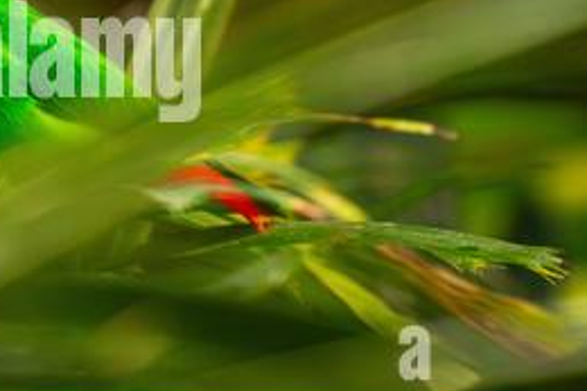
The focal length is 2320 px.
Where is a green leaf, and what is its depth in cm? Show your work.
Position in the image: (418, 240)
Opposite edges: (202, 249), (558, 258)
Size in pixels = sqrt((558 - 202)^2 + (258 - 249)^2) = 356 px
Physical size: about 8.0 cm
Depth = focal length * physical size / size in pixels = 2320 * 8.0 / 356 = 52.1 cm
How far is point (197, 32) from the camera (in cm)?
63.0
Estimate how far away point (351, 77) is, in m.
0.442
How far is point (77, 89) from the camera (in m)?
0.634
